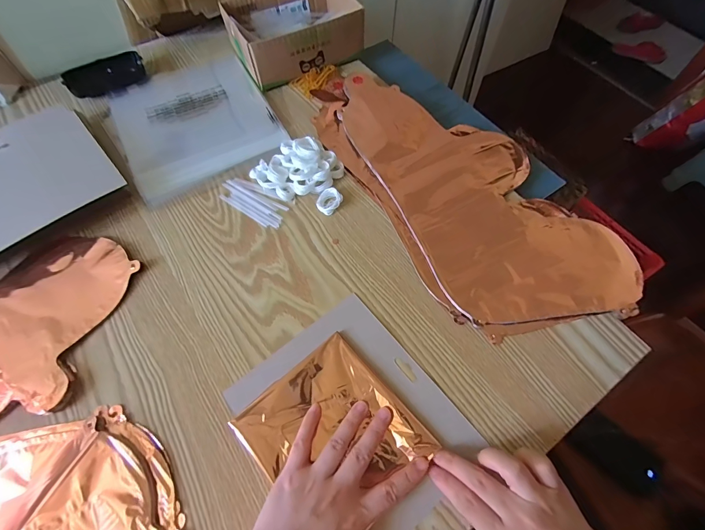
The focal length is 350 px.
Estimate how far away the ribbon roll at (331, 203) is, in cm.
43.1
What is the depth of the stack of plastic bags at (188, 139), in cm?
50.6
